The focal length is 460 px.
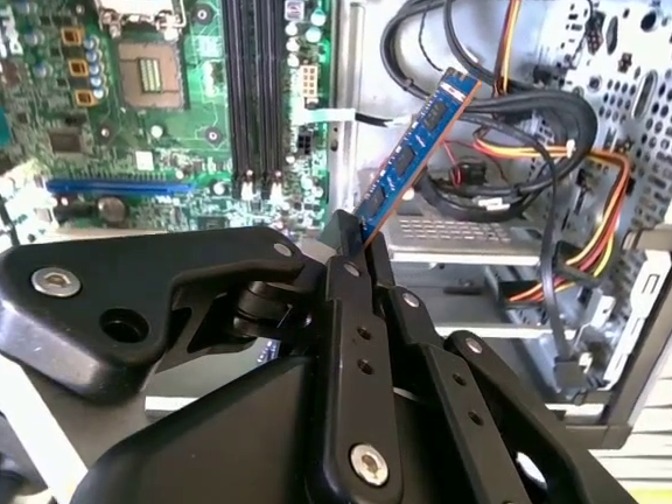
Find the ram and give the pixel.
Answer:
(414,146)

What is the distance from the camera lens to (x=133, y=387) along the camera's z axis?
0.222 feet

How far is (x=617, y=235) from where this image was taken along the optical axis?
0.24 m

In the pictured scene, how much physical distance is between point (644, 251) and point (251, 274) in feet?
0.61

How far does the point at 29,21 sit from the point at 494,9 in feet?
0.97

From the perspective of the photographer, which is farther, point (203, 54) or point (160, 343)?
point (203, 54)

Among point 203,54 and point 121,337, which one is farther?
point 203,54

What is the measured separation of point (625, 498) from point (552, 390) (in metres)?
0.20

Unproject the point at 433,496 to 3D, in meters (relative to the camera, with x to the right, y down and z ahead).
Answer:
(0.015, 0.038, 0.071)

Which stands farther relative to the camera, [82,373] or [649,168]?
[649,168]

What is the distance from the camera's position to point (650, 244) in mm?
201

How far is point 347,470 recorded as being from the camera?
61 millimetres

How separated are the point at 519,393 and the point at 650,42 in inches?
8.25

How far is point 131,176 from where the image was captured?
33.6 cm

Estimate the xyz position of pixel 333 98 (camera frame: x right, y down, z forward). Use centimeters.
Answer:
(-0.2, -10.6, 32.1)

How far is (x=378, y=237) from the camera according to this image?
152 millimetres

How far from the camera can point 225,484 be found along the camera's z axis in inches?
2.26

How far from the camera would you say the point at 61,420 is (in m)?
0.06
